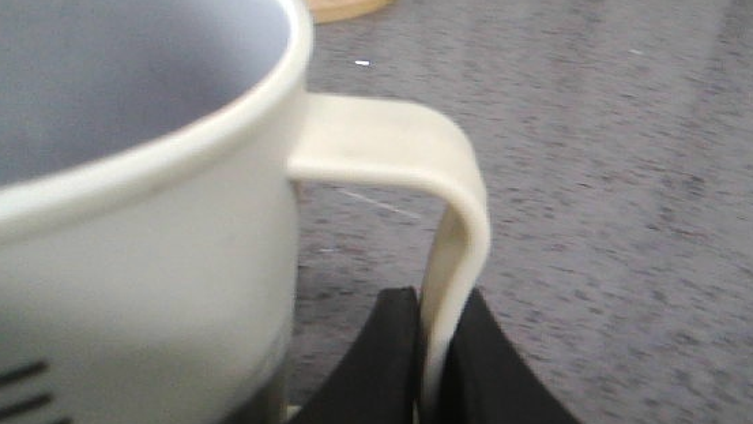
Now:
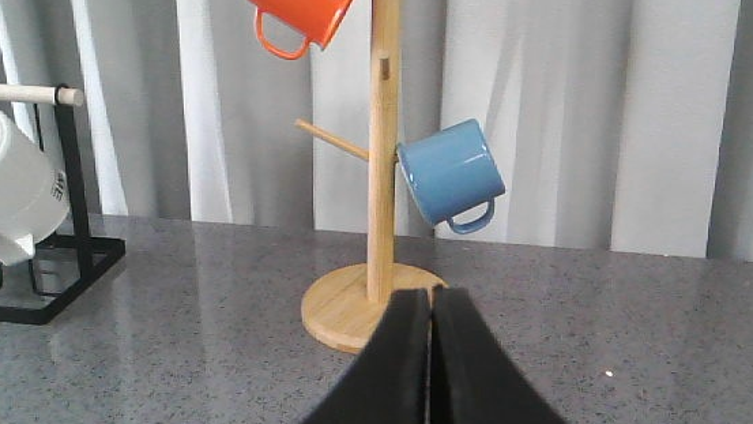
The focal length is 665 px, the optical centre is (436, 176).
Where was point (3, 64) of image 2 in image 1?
out of view
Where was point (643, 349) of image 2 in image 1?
[680, 27]
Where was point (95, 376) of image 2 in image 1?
out of view
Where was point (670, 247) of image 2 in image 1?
out of view
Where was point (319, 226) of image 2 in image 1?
out of view
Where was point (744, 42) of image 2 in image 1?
out of view
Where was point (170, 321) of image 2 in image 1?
out of view
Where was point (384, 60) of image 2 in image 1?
out of view
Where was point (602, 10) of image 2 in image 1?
out of view
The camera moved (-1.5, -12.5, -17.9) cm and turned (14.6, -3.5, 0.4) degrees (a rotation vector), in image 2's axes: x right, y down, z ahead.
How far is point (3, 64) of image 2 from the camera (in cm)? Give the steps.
Match in image 1: out of view, so can't triangulate
Depth by eye ~ 71.3 cm
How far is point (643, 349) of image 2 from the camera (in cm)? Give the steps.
Match in image 1: (680, 27)
Lens distortion: small
Without the rotation = (680, 27) rotated by (-14.6, 3.5, -0.4) degrees = (720, 196)
Disparity in y = 196 - 349 = -153 px
Pixels from centre = 196 - 176 = 20 px
Depth = (focal length * move down - pixels from centre * move ahead) / disparity = (665 * (-12.5) - 20 * (-17.9)) / (-153) = (-8312.5 - (-358)) / (-153) = -7954.5 / (-153) = 52.0 cm
